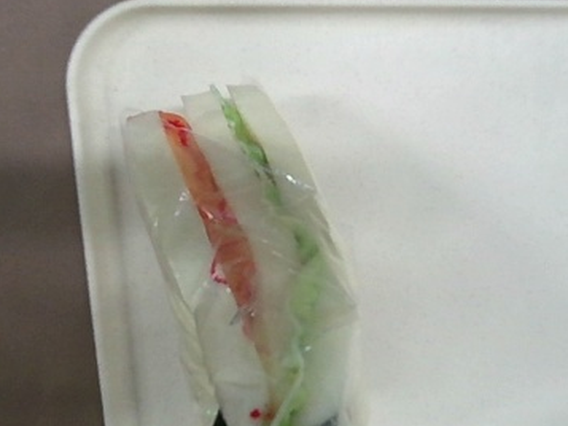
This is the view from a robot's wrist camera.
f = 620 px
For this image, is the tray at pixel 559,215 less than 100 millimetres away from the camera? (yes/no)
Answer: no
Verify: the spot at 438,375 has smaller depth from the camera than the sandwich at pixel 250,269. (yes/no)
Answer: no
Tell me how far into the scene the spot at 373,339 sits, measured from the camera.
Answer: 274 millimetres
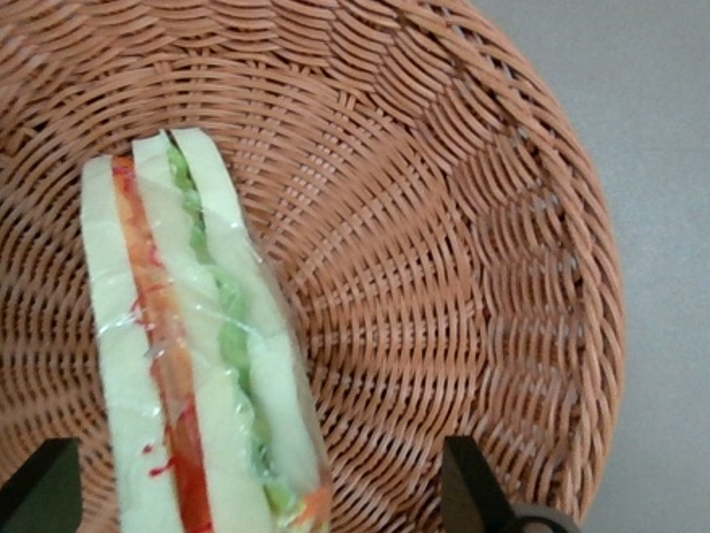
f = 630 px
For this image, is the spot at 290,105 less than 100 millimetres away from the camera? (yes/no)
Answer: no
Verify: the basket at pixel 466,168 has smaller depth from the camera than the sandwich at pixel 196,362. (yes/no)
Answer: no
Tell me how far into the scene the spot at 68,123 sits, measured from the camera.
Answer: 229 millimetres
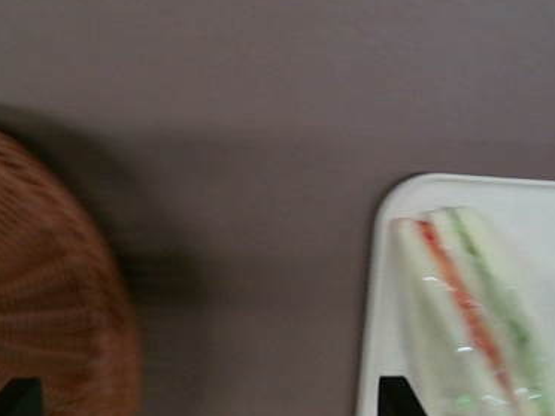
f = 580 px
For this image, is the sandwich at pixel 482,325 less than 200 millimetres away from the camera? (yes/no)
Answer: no
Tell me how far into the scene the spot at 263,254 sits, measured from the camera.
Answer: 365 millimetres
